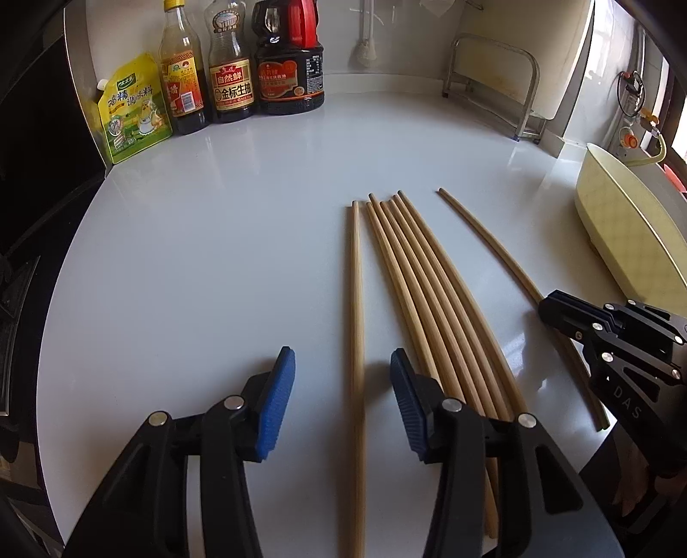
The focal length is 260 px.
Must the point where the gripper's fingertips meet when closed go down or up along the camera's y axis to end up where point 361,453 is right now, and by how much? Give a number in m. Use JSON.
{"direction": "down", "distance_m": 0.040}

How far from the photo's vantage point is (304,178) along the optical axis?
0.216m

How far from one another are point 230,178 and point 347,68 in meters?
0.340

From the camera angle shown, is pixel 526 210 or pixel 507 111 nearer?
pixel 526 210

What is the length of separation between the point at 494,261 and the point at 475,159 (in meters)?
0.164

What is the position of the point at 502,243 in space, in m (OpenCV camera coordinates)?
(0.125, -0.035, 0.177)

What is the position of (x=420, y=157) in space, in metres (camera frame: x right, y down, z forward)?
(0.081, -0.137, 0.243)

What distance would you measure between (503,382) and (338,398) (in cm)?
8.9

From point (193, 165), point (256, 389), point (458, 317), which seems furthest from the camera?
point (193, 165)

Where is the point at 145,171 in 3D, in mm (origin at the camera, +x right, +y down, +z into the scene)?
(-262, -155, 250)

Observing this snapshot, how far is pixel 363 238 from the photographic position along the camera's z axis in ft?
0.573

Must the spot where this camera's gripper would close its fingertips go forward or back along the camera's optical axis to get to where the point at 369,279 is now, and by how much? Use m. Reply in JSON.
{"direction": "forward", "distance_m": 0.025}

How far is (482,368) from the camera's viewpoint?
0.396 ft

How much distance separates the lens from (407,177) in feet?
0.720

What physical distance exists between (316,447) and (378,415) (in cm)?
3.3

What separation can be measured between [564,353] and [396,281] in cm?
13.0

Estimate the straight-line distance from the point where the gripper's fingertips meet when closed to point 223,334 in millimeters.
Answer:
67

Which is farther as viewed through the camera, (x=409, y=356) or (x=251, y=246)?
(x=251, y=246)

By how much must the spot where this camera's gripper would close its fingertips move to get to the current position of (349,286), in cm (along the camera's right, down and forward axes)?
(0.4, -3.5, 2.2)

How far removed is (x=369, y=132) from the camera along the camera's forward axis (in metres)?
0.276

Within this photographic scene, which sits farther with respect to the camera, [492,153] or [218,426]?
[492,153]

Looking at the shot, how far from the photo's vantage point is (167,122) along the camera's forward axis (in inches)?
11.36

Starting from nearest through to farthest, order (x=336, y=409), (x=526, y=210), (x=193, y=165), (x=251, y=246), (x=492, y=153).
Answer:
(x=336, y=409) < (x=251, y=246) < (x=526, y=210) < (x=193, y=165) < (x=492, y=153)

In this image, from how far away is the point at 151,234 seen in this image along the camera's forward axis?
7.11 inches

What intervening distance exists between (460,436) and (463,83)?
64.9cm

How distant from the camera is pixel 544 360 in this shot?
0.406ft

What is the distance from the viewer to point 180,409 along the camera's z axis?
4.28 inches
